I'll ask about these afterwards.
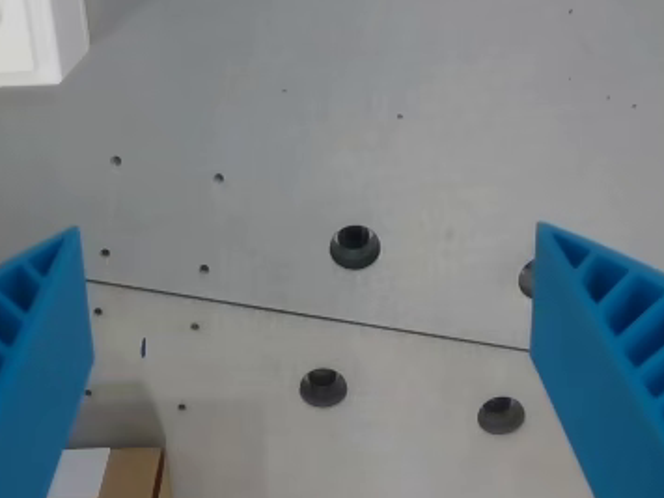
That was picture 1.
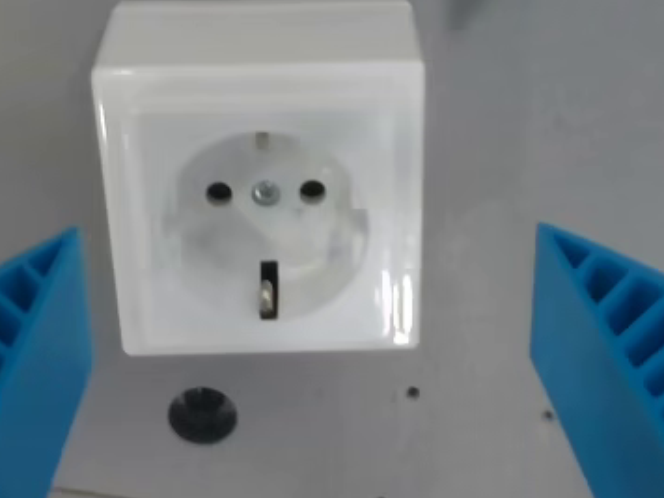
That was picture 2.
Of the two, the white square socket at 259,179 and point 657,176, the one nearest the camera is the white square socket at 259,179.
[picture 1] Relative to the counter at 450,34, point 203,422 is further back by 66 mm.
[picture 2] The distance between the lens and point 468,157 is 263 mm.
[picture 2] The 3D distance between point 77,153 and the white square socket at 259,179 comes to 57 mm.
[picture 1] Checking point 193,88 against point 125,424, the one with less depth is point 193,88.
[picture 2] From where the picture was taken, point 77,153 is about 260 mm away.
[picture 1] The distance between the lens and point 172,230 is 402 mm.
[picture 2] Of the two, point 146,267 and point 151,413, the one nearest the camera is point 146,267.
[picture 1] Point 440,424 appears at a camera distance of 441 mm.
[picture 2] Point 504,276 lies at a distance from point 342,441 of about 63 mm.
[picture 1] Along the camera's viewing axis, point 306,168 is 393 mm out.
